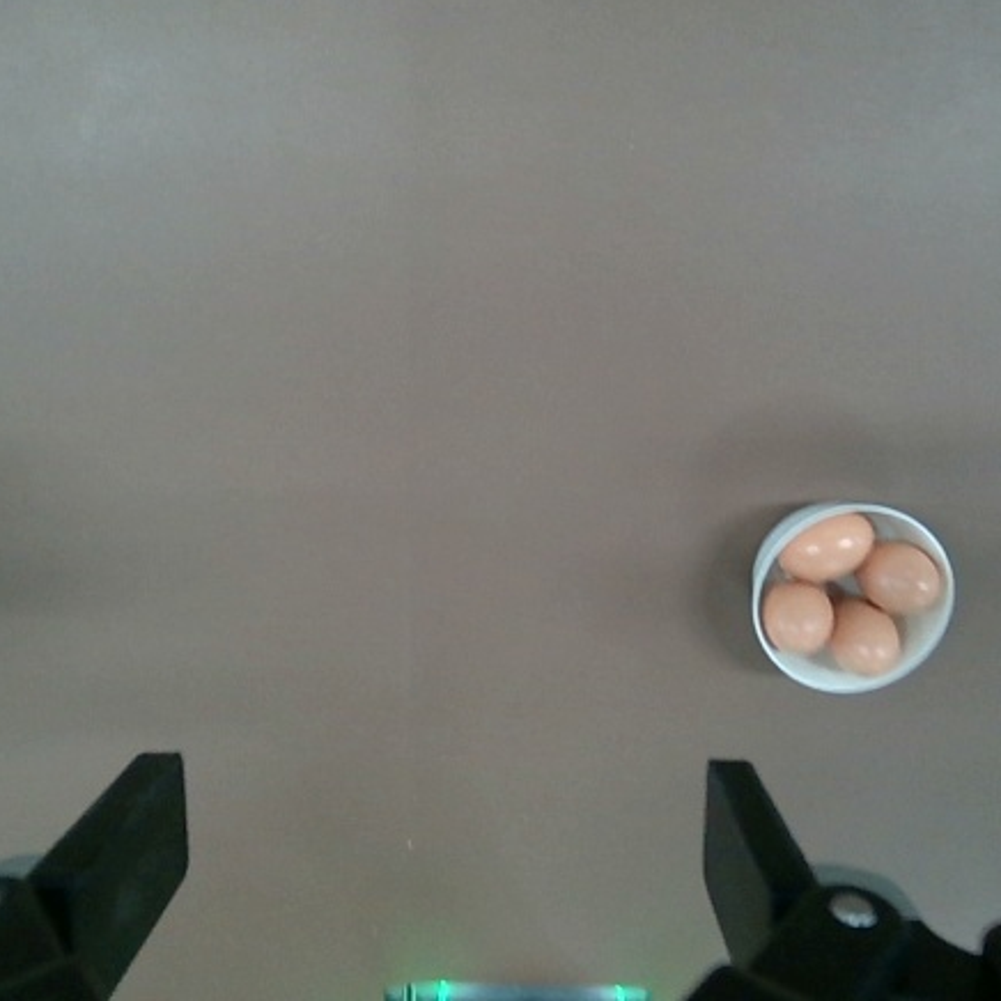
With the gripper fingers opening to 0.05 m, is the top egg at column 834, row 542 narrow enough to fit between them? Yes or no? yes
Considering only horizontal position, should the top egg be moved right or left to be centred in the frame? left
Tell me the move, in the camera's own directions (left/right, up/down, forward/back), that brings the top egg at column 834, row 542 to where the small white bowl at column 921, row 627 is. right: 0.057 m, then down: 0.052 m, then forward: 0.011 m
